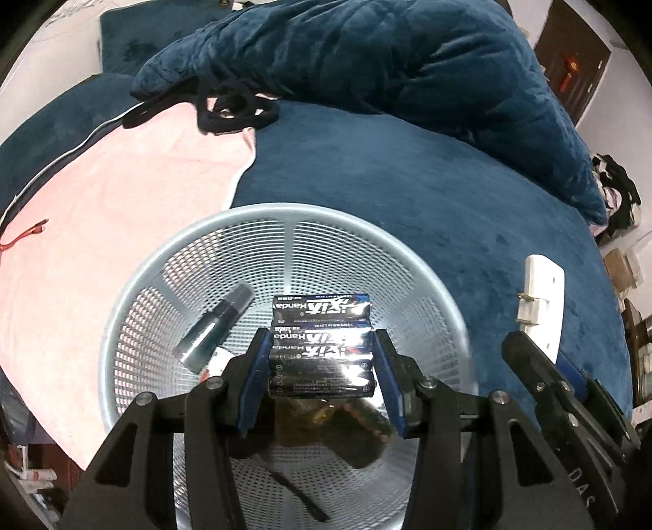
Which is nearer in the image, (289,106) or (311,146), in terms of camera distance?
(311,146)

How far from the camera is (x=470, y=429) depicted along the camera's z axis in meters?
0.062

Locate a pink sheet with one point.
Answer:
(102, 204)

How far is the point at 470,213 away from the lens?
356mm

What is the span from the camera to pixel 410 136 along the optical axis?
1.568ft

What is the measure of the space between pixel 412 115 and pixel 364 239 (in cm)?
50.9

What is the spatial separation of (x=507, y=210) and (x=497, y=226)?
84mm

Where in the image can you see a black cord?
(232, 110)

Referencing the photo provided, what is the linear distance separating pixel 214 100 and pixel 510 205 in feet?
2.204

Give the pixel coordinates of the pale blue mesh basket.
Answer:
(135,294)

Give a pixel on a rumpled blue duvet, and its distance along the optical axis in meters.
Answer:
(366, 61), 0.390 meters

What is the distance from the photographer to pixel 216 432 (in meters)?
0.055

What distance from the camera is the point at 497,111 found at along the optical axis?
0.410 meters

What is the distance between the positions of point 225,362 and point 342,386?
11.7 cm

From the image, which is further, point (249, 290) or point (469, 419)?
point (249, 290)

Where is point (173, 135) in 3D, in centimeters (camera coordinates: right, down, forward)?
(-29.1, -26.2, 36.4)

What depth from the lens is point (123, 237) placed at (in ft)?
0.745

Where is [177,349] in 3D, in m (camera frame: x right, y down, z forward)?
(-0.119, 0.061, 0.169)

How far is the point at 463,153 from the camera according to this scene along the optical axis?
48.9cm

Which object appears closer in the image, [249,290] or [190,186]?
[249,290]

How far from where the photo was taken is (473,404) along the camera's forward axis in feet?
0.220

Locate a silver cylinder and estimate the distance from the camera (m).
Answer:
(213, 327), 0.186 m
